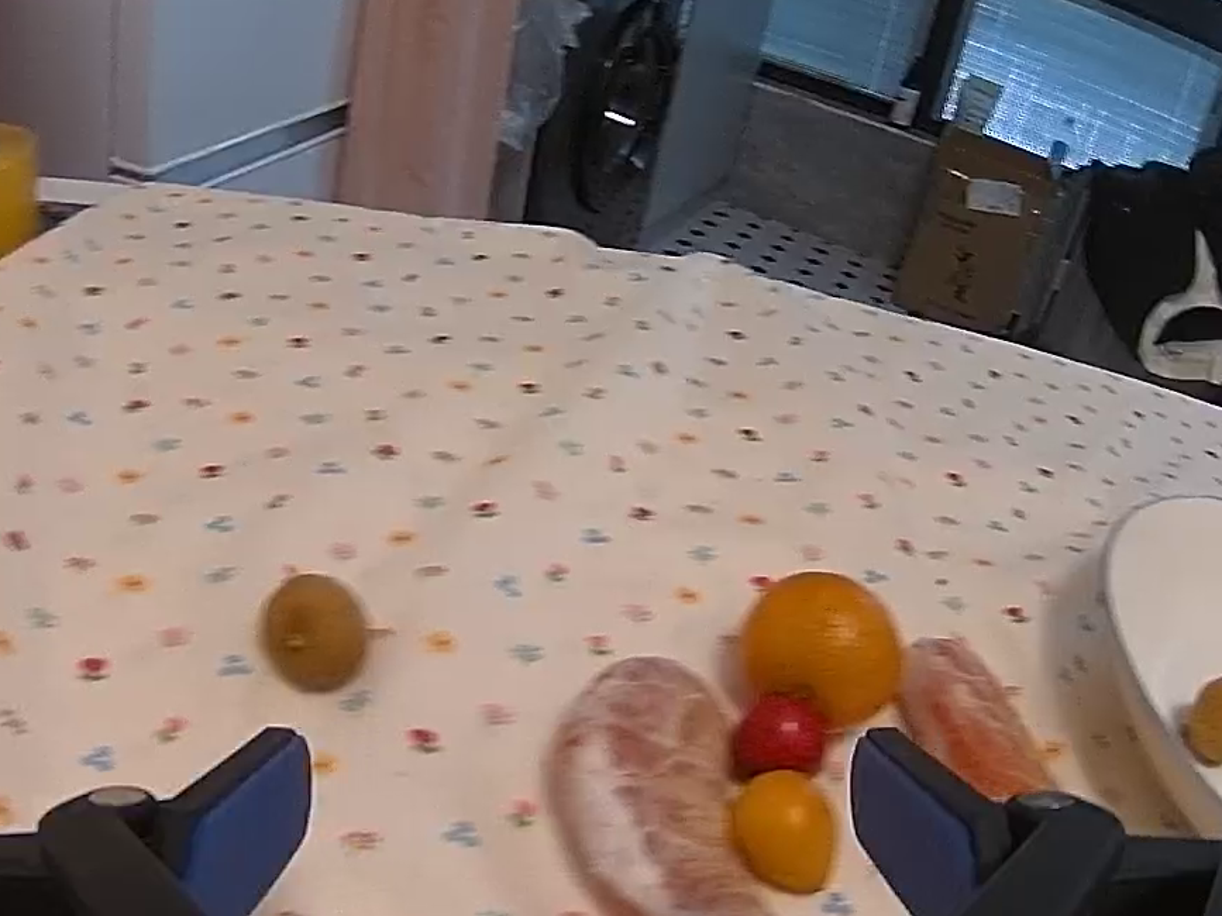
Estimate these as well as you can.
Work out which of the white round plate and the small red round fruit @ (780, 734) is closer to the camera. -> small red round fruit
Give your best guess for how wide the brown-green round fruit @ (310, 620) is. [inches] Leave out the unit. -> 1.0
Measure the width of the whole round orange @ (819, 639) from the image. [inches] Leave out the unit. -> 1.7
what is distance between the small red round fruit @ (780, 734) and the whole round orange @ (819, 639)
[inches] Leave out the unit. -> 1.1
